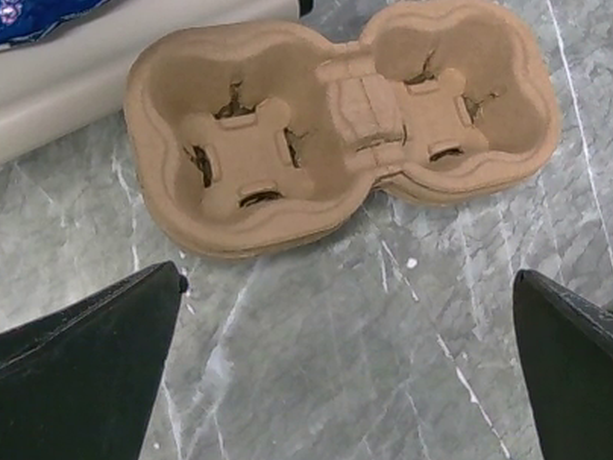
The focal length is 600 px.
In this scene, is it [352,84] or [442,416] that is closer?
[352,84]

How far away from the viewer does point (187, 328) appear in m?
0.314

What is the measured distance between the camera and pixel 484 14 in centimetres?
31.1

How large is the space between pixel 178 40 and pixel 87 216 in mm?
106

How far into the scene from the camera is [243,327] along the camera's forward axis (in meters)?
0.320

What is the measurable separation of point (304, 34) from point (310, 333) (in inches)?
6.13

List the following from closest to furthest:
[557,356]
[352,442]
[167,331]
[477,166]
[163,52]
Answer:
[557,356], [167,331], [163,52], [477,166], [352,442]

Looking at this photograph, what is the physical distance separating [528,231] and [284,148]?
166mm

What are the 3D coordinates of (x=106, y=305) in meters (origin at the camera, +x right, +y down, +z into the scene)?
(-0.037, 0.014, 0.117)

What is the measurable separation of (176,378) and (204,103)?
0.454 feet

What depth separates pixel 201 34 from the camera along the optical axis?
0.274 metres

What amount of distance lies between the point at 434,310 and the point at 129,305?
245 millimetres

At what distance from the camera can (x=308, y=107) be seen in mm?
300

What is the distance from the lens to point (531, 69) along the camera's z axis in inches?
12.07

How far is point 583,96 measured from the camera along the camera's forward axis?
393mm

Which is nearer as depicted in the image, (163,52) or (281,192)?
(163,52)

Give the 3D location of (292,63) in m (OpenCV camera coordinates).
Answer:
(-0.007, -0.083, 0.294)

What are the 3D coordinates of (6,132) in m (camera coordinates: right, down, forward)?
(-0.142, -0.046, 0.295)

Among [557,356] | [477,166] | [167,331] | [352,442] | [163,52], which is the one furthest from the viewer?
[352,442]

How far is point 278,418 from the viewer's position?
0.314m

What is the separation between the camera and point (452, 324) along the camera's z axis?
34.2cm

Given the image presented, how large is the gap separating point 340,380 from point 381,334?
34 millimetres

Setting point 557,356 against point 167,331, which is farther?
point 167,331
